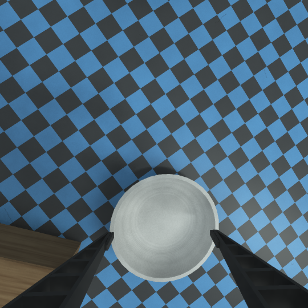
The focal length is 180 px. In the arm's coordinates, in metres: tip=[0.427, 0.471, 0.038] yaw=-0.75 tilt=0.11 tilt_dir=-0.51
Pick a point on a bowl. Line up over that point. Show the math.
Bowl: at (163, 227)
Spot straight below the gripper: (158, 219)
Error right in the picture ≈ 0.005 m
Error up in the picture ≈ -0.008 m
Picture right, in the arm's axes = (cos(yaw), sin(yaw)) = (cos(-0.75), sin(-0.75)) = (0.732, -0.682)
Picture up, in the arm's axes = (-sin(yaw), cos(yaw)) = (0.682, 0.732)
Move = error right × picture right + error up × picture up = 0.005 × (0.732, -0.682) + (-0.008) × (0.682, 0.732) = (-0.002, -0.009) m
Target = tip + move = (0.427, 0.471) + (-0.002, -0.009) = (0.425, 0.462) m
Distance to move = √((-0.002)² + (-0.009)²) = 0.009 m
Already lined up (within 0.02 m)? 0.009 < 0.02, so yes
